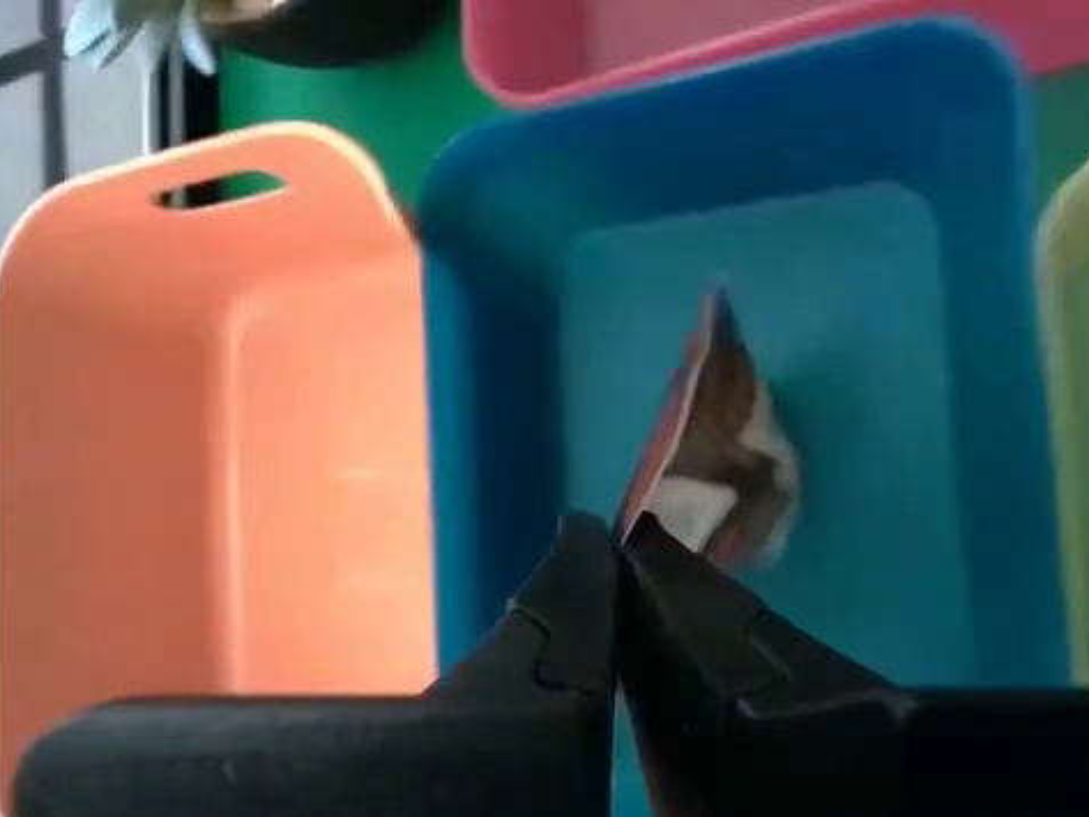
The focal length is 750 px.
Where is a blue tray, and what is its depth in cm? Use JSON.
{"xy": [800, 176], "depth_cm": 20.8}
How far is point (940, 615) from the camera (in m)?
0.20
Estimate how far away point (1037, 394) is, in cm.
14.3
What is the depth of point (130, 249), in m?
0.26
